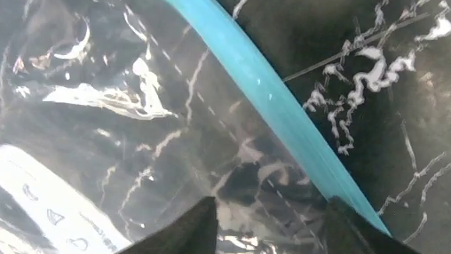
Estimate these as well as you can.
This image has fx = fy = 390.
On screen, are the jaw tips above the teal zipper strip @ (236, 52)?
No
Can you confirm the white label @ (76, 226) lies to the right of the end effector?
No
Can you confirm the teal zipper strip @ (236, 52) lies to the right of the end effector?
No
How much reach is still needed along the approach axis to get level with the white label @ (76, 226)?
1.1 cm
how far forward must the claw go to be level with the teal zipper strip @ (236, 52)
3.8 cm
